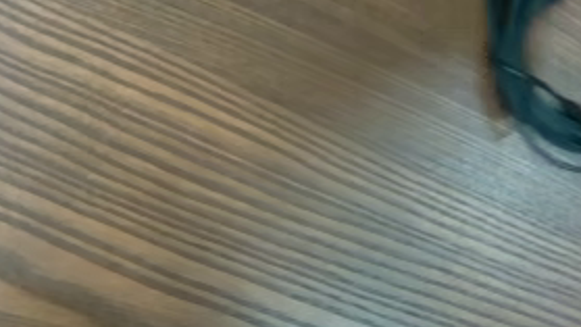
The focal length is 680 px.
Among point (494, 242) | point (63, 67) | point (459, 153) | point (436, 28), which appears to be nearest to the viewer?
point (63, 67)

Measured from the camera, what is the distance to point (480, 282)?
0.425 meters

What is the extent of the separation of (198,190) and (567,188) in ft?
0.769

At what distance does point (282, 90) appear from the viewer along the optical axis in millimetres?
350

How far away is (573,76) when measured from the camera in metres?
0.404

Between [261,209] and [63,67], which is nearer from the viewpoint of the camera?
[63,67]

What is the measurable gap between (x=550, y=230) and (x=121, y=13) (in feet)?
0.963

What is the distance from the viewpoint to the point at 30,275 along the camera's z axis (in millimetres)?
337

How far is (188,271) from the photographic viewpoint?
0.363m

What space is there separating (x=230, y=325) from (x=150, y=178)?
9.8 cm

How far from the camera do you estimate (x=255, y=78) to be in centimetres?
34.4

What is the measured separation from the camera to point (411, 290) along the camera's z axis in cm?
41.0

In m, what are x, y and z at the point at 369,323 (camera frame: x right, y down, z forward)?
(0.047, 0.095, 0.408)

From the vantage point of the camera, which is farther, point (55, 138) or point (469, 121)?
point (469, 121)

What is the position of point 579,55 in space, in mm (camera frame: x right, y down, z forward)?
(173, -65, 401)

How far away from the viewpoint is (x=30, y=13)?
303 millimetres

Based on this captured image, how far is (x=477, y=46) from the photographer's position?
1.243 ft

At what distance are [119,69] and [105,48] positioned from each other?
0.012 meters

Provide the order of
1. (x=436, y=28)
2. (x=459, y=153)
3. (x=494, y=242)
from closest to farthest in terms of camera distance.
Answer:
(x=436, y=28)
(x=459, y=153)
(x=494, y=242)

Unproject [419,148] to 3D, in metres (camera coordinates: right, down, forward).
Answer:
(0.073, -0.009, 0.385)

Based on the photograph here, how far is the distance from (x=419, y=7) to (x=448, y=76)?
4.3cm

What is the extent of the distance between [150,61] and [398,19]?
0.133 meters

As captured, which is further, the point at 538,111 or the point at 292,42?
the point at 538,111
